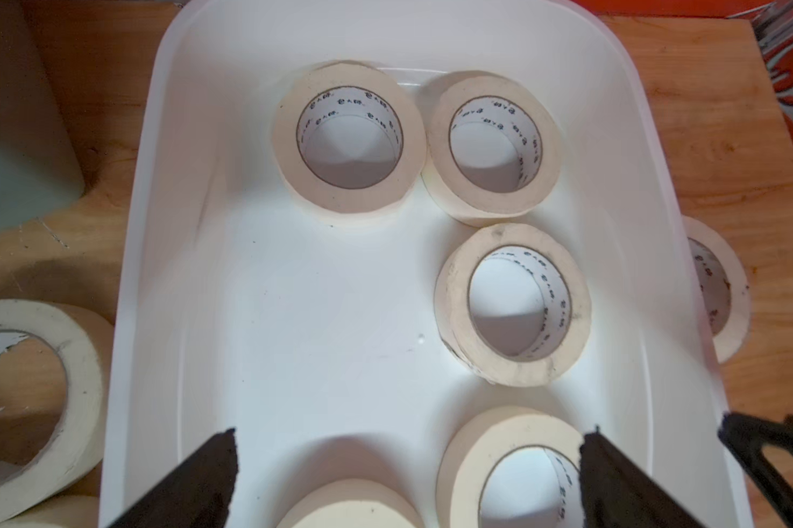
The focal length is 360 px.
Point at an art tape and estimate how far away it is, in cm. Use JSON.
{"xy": [513, 243], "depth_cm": 27.7}
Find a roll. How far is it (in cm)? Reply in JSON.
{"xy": [352, 509], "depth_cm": 21.7}
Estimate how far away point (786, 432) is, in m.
0.15
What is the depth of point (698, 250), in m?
0.31
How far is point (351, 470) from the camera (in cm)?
25.7
